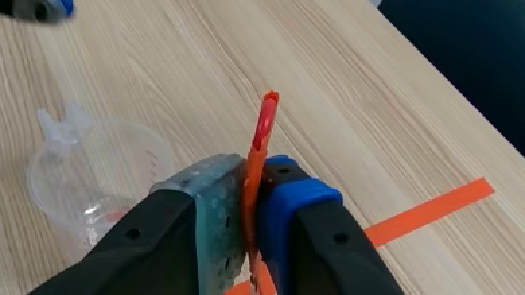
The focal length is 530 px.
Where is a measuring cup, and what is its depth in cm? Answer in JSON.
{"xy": [94, 174], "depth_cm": 43.3}
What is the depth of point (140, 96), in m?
0.516
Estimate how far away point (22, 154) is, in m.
0.454
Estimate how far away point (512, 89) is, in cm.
58.3
